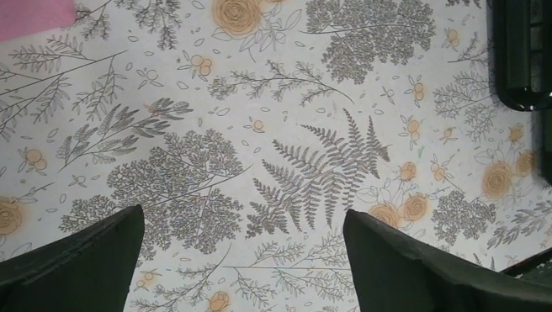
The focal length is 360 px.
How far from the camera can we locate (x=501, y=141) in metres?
0.40

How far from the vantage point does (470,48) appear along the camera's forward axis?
37.5 cm

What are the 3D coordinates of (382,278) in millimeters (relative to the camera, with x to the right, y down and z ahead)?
(32, 37, 110)

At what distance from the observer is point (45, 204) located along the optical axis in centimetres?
25.9

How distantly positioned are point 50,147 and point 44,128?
0.049 feet

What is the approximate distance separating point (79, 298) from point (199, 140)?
0.690 feet

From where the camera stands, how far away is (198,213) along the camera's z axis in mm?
300

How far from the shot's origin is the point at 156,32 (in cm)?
27.4

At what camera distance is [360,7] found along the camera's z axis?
33.0 cm

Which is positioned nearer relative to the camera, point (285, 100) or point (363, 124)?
point (285, 100)

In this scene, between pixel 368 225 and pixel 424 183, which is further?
pixel 424 183

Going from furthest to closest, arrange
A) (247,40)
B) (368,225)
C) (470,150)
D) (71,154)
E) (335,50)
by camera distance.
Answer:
(470,150) > (335,50) > (247,40) > (71,154) > (368,225)

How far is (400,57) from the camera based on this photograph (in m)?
0.35

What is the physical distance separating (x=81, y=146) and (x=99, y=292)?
0.631 ft

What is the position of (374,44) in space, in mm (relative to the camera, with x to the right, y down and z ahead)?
(87, -100, 338)

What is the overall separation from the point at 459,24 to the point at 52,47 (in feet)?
1.18

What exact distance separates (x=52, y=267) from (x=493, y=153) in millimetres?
430

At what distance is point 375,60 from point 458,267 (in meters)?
0.28

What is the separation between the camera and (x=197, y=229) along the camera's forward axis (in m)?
0.30

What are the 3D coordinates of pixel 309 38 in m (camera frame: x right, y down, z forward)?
(0.027, -0.100, 0.316)

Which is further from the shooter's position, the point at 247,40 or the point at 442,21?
the point at 442,21

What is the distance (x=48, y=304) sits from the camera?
0.07m

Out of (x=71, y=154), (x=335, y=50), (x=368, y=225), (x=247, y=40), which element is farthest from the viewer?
(x=335, y=50)
